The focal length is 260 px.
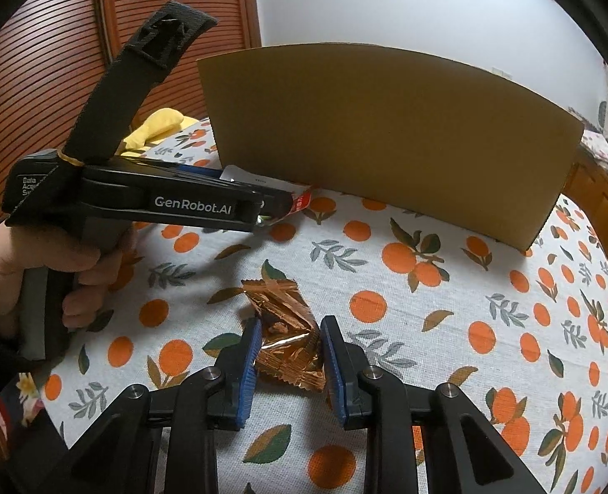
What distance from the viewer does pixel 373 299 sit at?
139 millimetres

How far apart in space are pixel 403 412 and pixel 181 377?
106 mm

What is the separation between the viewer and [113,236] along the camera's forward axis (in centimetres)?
11.4

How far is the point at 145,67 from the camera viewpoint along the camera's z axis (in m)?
0.08

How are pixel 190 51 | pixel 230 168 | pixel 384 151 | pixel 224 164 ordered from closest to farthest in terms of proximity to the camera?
pixel 384 151 → pixel 230 168 → pixel 224 164 → pixel 190 51

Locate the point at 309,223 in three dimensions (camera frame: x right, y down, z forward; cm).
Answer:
(0.4, -1.8, 18.7)

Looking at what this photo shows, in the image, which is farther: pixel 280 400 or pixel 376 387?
pixel 280 400

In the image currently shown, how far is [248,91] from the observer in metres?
0.17

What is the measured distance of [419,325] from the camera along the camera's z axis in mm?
125

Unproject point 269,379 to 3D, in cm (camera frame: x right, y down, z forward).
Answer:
(-1.6, 6.2, 10.9)

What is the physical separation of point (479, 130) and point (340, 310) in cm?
14.3

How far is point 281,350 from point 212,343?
0.145 ft

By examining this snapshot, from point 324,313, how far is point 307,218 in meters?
0.08

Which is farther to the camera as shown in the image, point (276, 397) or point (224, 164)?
point (224, 164)

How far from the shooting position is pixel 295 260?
6.40 inches

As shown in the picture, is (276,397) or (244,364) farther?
(276,397)

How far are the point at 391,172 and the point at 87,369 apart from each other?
0.821 ft

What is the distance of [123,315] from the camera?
133mm

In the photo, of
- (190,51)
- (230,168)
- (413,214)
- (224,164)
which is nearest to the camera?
(413,214)

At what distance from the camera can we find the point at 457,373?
0.337 ft

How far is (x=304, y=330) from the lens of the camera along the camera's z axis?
110mm

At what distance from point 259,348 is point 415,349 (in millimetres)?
78

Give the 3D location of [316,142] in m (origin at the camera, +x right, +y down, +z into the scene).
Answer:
(0.010, -0.081, 0.188)
